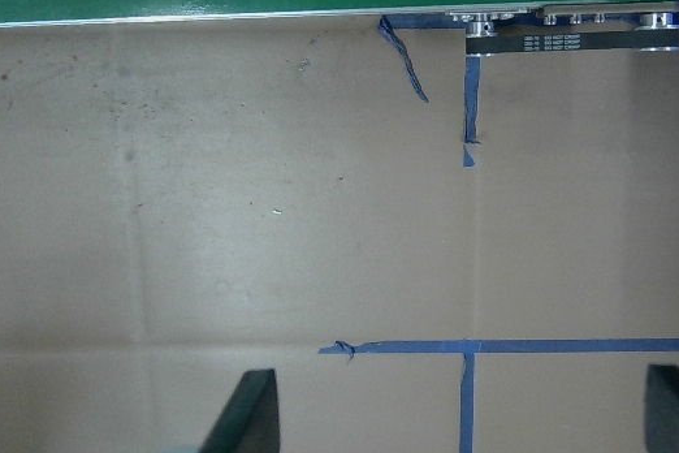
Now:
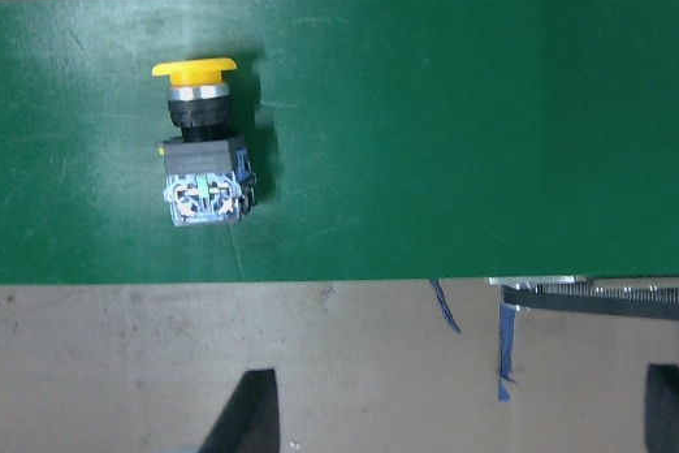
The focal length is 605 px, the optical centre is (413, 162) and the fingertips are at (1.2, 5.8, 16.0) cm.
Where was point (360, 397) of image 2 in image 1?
[337, 166]
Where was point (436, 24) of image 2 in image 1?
out of view
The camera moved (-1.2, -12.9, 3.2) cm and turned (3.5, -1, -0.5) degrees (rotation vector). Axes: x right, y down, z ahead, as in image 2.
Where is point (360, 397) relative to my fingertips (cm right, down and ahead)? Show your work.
Match in image 1: (337, 166)
Lens distortion: small
With the camera's turn undone = (337, 166) rotated by (-3.5, 1, 0.5) degrees = (347, 202)
Parallax in y = 202 − 397 = -195 px
Pixels from centre = 202 − 162 = 40 px
Depth = (focal length × move down − pixels from centre × move ahead) / parallax = (605 × (-12.9) − 40 × 3.2) / (-195) = (-7804.5 − 128) / (-195) = -7932.5 / (-195) = 40.7 cm
Right of the camera = (x − centre x) × depth / focal length = (360 − 413) × 40.7 / 605 = -3.6 cm
Down from the camera = (y − centre y) × depth / focal length = (397 − 162) × 40.7 / 605 = 15.8 cm
Offset = (right, down, depth) − fingertips = (-3.6, 15.8, 40.7) − (1.2, 5.8, 16.0) = (-4.8, 10.0, 24.7) cm
If I closed now, would that point be between the fingertips? no
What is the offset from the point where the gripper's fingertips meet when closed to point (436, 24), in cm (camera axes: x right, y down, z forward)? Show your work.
Match in image 1: out of view, so can't triangulate
Estimated depth ≈ 30.7 cm
Right of the camera = (x − centre x) × depth / focal length = (436 − 413) × 30.7 / 605 = 1.2 cm
Down from the camera = (y − centre y) × depth / focal length = (24 − 162) × 30.7 / 605 = -7.0 cm
Offset = (right, down, depth) − fingertips = (1.2, -7.0, 30.7) − (1.2, 5.8, 16.0) = (0.0, -12.8, 14.7) cm
If I closed now, would that point be between the fingertips? no
